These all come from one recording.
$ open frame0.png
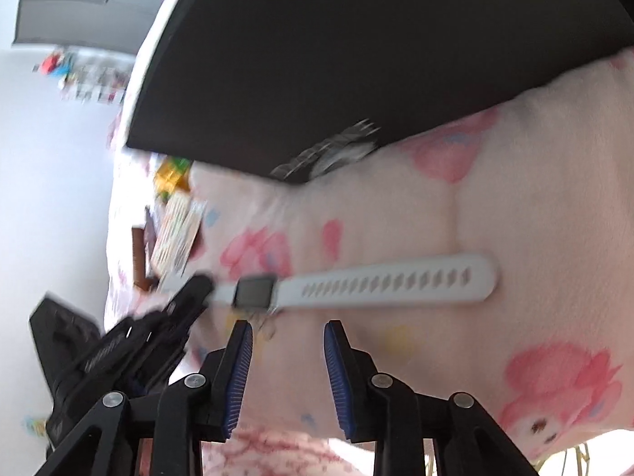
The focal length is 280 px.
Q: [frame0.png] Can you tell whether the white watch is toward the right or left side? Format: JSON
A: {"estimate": "right"}
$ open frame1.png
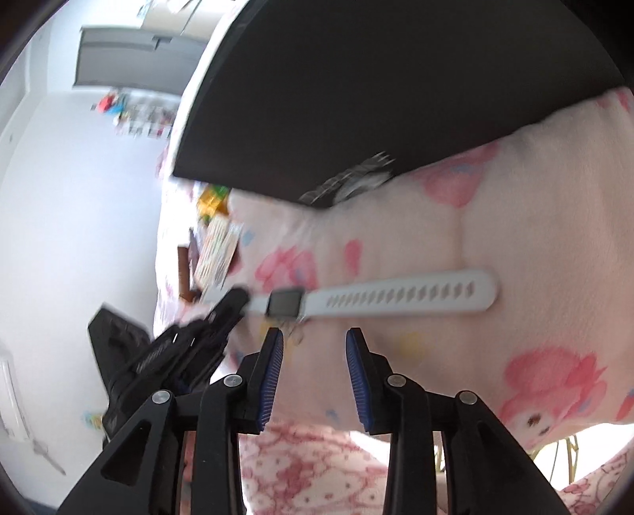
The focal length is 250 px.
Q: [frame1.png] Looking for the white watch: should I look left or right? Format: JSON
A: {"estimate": "right"}
